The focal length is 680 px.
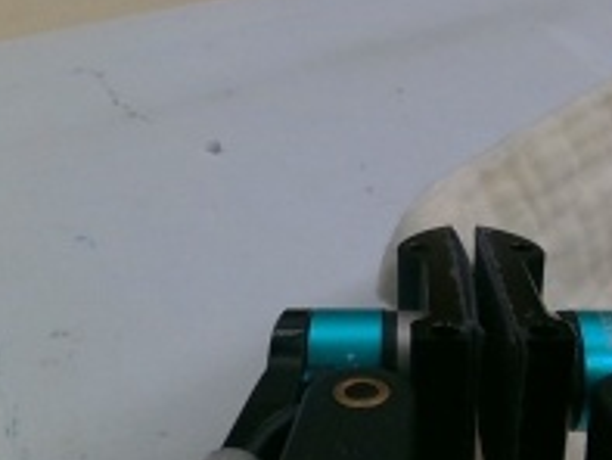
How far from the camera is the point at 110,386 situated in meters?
0.192

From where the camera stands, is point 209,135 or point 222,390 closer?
point 222,390

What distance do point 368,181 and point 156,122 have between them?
8.3 centimetres

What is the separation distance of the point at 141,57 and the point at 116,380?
150 mm

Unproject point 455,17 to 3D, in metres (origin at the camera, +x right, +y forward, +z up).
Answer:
(0.075, 0.333, 0.106)

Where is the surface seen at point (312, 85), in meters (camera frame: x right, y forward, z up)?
(0.004, 0.288, 0.060)

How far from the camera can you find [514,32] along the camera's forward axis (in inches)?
12.95

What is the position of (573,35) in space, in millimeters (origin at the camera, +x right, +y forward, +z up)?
(137, 333, 99)

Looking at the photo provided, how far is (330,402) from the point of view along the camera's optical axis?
69mm

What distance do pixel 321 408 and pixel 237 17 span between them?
0.276 m

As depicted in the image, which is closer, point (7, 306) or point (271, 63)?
point (7, 306)

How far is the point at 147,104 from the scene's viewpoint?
0.896 feet

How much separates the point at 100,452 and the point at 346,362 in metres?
0.119

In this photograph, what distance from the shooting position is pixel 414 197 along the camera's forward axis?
0.247m

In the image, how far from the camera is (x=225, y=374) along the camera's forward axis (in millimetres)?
196

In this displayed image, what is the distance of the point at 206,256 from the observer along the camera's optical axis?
0.224m

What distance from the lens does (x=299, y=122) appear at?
27.1cm

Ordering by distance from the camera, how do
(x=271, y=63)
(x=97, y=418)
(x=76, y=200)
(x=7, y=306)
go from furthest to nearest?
(x=271, y=63) → (x=76, y=200) → (x=7, y=306) → (x=97, y=418)

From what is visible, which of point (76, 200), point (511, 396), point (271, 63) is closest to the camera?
point (511, 396)

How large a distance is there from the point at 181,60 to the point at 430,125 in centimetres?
10.7

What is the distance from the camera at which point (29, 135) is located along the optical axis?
257 mm

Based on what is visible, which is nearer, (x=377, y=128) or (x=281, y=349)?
(x=281, y=349)

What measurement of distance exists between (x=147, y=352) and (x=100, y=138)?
0.094 meters
